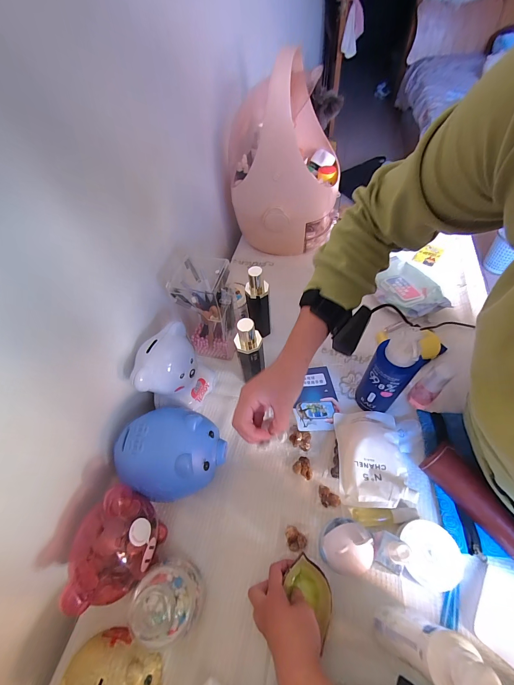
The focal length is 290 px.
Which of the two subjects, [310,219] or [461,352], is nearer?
[461,352]

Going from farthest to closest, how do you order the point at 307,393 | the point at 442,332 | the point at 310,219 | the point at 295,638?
the point at 310,219 → the point at 442,332 → the point at 307,393 → the point at 295,638

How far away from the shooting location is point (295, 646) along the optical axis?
0.309 m

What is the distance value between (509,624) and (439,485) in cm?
16.3

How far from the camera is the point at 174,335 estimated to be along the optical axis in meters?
0.502

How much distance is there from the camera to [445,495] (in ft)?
1.485

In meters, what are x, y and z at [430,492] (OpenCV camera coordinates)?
(0.275, 0.237, 0.463)

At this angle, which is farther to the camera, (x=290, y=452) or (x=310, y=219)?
(x=310, y=219)

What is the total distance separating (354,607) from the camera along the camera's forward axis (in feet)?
1.308

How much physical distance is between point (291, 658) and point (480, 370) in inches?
13.61

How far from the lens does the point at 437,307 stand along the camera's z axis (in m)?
0.627

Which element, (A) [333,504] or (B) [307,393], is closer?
(A) [333,504]

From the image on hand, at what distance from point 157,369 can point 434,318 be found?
0.592 m

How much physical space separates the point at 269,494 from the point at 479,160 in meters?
0.495

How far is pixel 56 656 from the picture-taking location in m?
0.416

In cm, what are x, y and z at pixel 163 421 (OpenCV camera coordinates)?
(-14.2, 12.0, 44.6)

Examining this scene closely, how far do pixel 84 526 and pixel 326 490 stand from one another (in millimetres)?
352

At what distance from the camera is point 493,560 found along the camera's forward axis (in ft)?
1.346

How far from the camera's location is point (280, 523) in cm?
46.0

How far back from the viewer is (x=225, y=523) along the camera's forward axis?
18.25 inches

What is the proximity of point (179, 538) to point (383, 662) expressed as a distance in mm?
304

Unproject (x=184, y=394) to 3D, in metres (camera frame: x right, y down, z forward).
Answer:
(-0.133, 0.095, 0.536)

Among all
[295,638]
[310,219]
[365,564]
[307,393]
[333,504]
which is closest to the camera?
[295,638]
